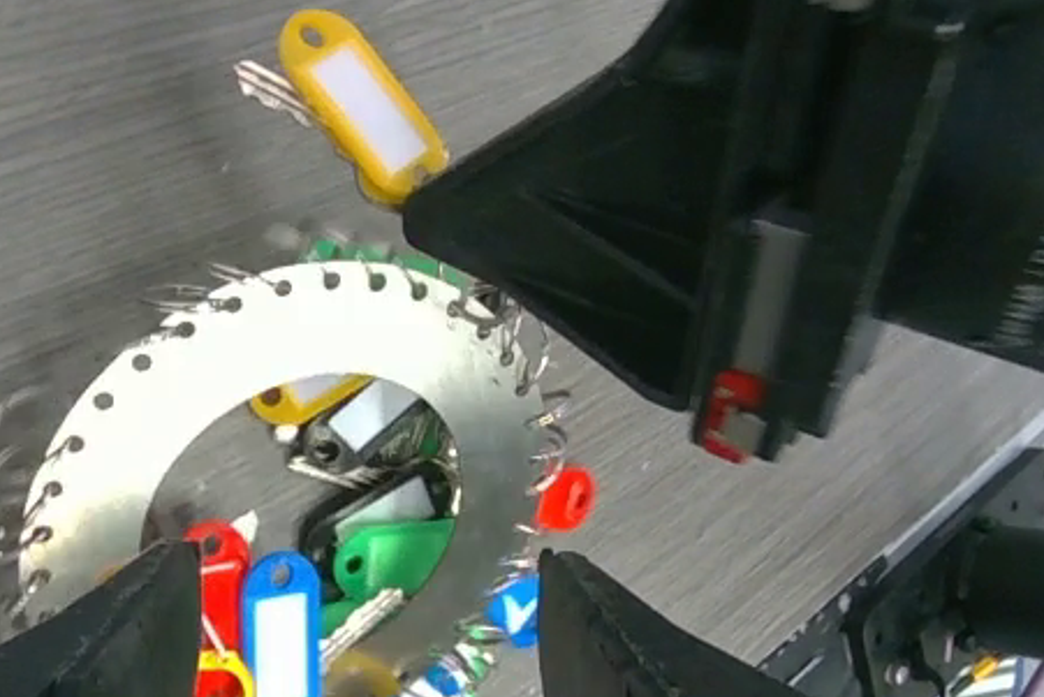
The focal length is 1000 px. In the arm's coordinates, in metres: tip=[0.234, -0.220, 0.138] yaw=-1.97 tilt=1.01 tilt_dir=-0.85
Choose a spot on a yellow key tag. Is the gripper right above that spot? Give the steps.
Yellow key tag: at (364, 109)
Spot straight below the gripper: (131, 519)
Offset right in the image: about 0.043 m
Offset up in the image: about 0.093 m
Image right, in the arm's axes = (cos(yaw), sin(yaw)) = (cos(-1.97), sin(-1.97)) = (-0.389, -0.921)
Image up, in the arm's axes = (-sin(yaw), cos(yaw)) = (0.921, -0.389)
Move = offset right * image right + offset up * image up = 0.043 * (-0.389, -0.921) + 0.093 * (0.921, -0.389) = (0.069, -0.076) m
Goal = tip + move = (0.234, -0.220) + (0.069, -0.076) = (0.303, -0.296) m
Length of the move = sqrt(0.069^2 + (-0.076)^2) = 0.103 m
Lined up (within 0.02 m)? 0.103 >= 0.02, so no
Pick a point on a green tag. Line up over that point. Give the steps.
Green tag: at (392, 552)
Spot straight below the gripper: (131, 519)
Offset right in the image: about 0.082 m
Offset up in the image: about -0.014 m
Image right, in the arm's axes = (cos(yaw), sin(yaw)) = (cos(-1.97), sin(-1.97)) = (-0.389, -0.921)
Image up, in the arm's axes = (-sin(yaw), cos(yaw)) = (0.921, -0.389)
Move = offset right * image right + offset up * image up = 0.082 * (-0.389, -0.921) + (-0.014) * (0.921, -0.389) = (-0.045, -0.070) m
Goal = tip + move = (0.234, -0.220) + (-0.045, -0.070) = (0.189, -0.290) m
Length of the move = sqrt((-0.045)^2 + (-0.070)^2) = 0.083 m
Already lined up (within 0.02 m)? 0.083 >= 0.02, so no
